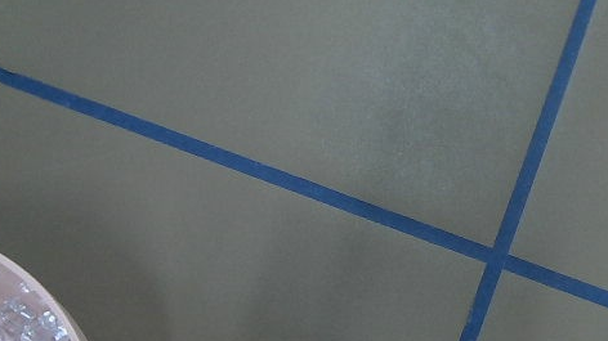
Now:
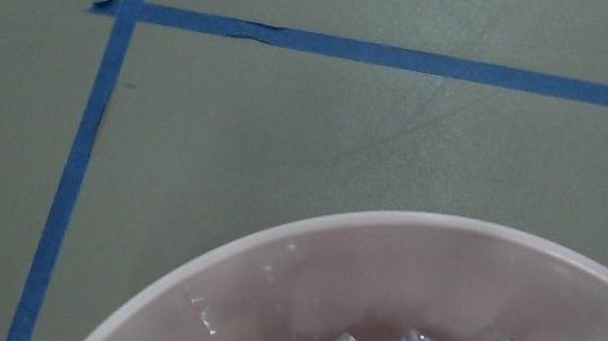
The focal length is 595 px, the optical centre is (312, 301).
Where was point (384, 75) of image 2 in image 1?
[75, 118]
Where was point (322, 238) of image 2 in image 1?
out of view
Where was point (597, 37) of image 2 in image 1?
[227, 114]
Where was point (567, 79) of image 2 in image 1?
[198, 140]
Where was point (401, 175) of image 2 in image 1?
[69, 191]
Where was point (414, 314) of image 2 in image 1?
[2, 285]
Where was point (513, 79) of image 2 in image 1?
[161, 135]
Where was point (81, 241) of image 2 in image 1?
out of view
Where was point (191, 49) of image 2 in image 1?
out of view
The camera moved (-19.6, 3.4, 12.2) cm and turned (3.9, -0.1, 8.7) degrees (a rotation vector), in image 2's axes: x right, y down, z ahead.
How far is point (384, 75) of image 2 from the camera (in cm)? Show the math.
Match in image 1: (75, 118)
Lens distortion: small
Corrected for the turn = (75, 118) rotated by (-3.9, 0.1, -8.7) degrees = (59, 198)
Parallax in x = 59 - 384 = -325 px
Pixels from centre = 59 - 312 = -253 px
Depth = (focal length * move right - pixels from centre * move ahead) / parallax = (595 * (-19.6) - (-253) * 12.2) / (-325) = (-11662 - (-3086.6)) / (-325) = -8575.4 / (-325) = 26.4 cm
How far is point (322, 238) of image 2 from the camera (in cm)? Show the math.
Match in image 1: out of view, so can't triangulate
Depth ~ 15.5 cm
